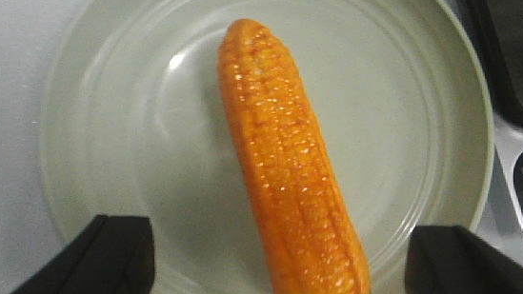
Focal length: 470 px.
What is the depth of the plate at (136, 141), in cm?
20.4
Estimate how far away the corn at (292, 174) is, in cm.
19.4
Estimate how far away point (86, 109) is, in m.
0.212
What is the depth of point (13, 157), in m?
0.220
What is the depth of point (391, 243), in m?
0.222
